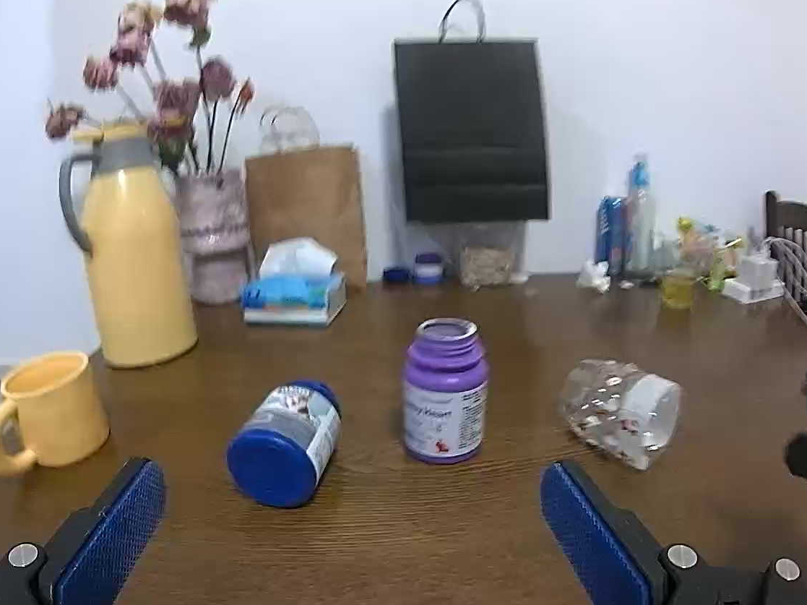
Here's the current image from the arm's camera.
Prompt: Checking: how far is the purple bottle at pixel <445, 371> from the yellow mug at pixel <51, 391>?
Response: The segment joining the purple bottle at pixel <445, 371> and the yellow mug at pixel <51, 391> has a length of 31.9 centimeters.

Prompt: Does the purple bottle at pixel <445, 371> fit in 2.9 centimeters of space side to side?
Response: No.

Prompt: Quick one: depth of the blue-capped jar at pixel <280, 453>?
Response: Along the camera's viewing axis, the blue-capped jar at pixel <280, 453> is 26.9 centimeters out.

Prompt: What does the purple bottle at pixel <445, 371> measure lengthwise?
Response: Based on the photo, the length of the purple bottle at pixel <445, 371> is estimated at 10.9 centimeters.

